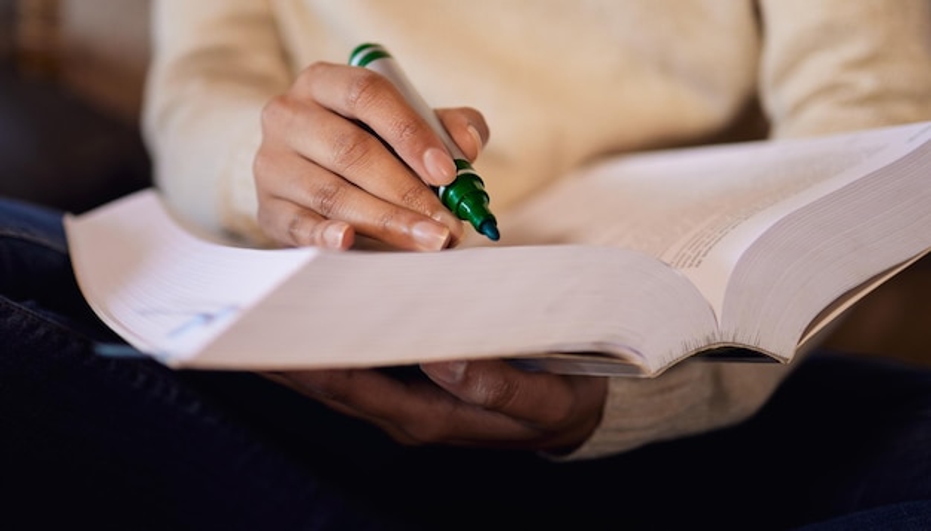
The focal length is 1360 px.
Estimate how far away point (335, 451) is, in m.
0.827
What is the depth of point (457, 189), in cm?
66.6
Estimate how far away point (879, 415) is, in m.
0.813
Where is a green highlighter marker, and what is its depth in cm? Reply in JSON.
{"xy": [466, 177], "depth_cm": 66.9}
